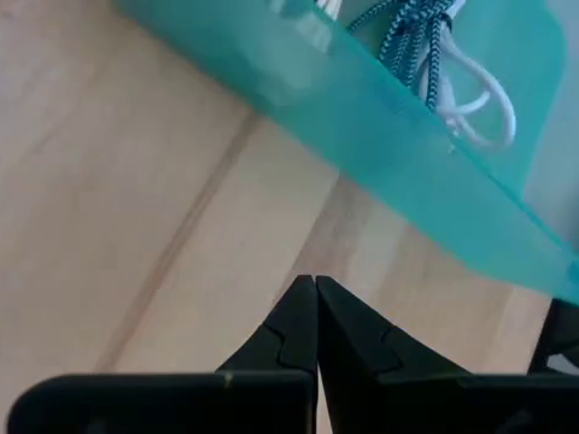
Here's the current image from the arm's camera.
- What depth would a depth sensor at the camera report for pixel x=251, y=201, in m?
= 0.147
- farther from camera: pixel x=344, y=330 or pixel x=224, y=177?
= pixel x=224, y=177
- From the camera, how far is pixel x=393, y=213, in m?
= 0.182
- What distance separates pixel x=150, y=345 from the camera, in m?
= 0.130
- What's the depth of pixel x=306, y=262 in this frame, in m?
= 0.160
